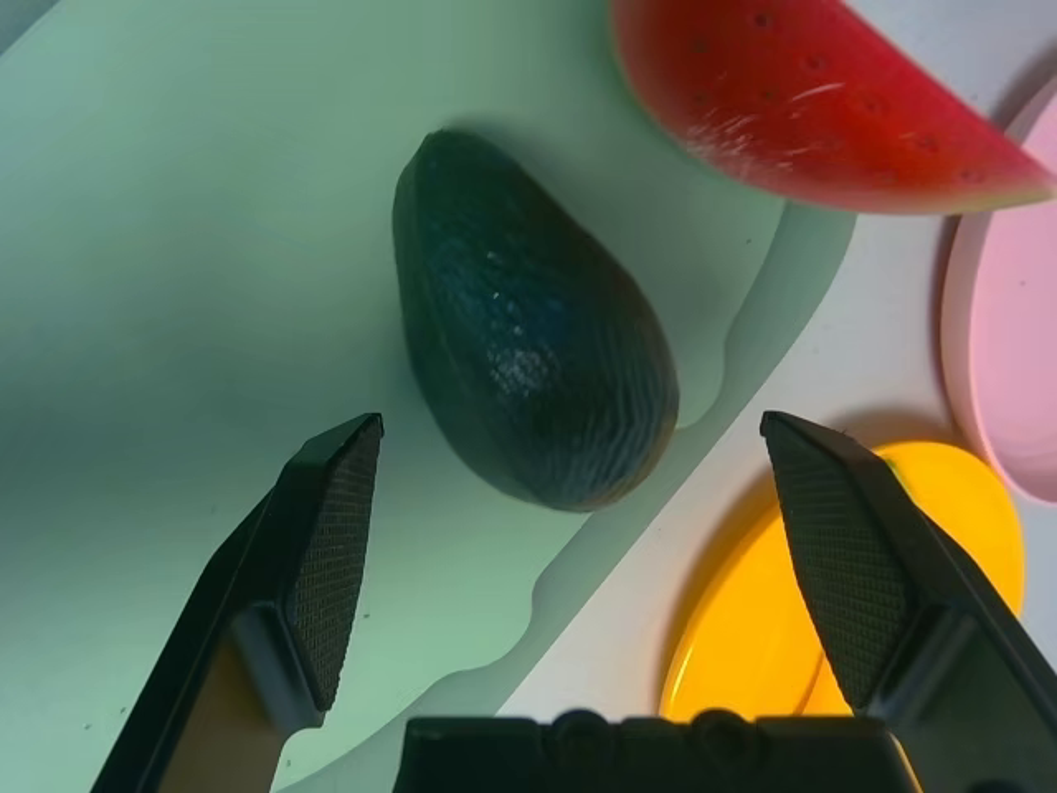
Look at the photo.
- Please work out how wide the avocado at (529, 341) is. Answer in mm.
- Best guess: 62 millimetres.
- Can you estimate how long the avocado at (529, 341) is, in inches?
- I'd say 3.6 inches.
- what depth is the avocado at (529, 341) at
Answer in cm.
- About 14.8 centimetres from the camera.
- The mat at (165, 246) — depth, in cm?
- 14.9 centimetres, roughly.
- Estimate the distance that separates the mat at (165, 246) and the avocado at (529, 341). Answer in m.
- They're about 0.086 metres apart.
